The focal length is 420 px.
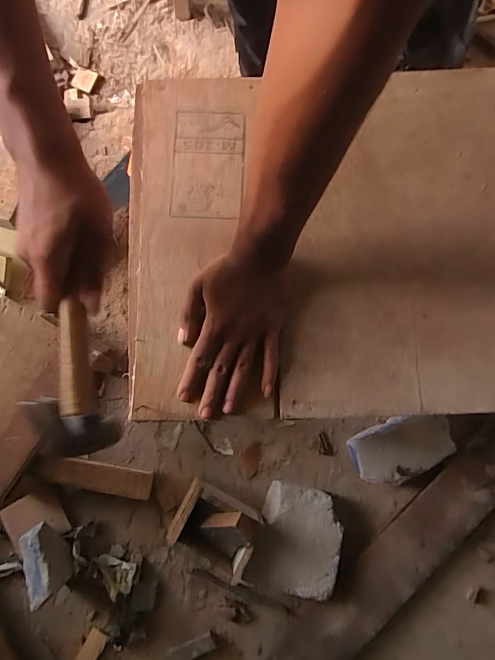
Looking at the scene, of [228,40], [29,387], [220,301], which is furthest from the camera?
[228,40]

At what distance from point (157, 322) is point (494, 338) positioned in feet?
1.144

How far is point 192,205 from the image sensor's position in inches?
17.96

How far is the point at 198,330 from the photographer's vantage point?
42.6cm

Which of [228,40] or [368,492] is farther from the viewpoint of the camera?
[228,40]

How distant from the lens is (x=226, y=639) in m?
0.895

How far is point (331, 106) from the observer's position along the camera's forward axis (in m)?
0.226

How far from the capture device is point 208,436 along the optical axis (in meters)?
0.934

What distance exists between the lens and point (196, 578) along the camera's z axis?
88.3 cm

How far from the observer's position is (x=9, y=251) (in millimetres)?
880

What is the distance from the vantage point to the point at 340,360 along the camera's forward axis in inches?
17.36

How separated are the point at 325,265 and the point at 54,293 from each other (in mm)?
274

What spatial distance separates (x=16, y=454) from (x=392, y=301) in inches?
24.88

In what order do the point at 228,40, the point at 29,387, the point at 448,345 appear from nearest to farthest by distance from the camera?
the point at 448,345 → the point at 29,387 → the point at 228,40

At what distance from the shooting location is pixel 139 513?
36.10 inches

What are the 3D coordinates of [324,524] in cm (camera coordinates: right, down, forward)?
(15.1, 39.1, 86.4)

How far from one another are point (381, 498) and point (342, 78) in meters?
0.905

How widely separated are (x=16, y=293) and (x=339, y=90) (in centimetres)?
88.2

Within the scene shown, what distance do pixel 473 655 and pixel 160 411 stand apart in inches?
37.54

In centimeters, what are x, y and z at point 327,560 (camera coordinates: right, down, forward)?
(15.6, 45.7, 85.3)

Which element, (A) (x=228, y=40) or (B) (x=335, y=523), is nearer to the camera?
(B) (x=335, y=523)

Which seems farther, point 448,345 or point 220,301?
point 448,345

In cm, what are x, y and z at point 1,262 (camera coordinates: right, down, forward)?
(-53.5, -14.7, 86.8)
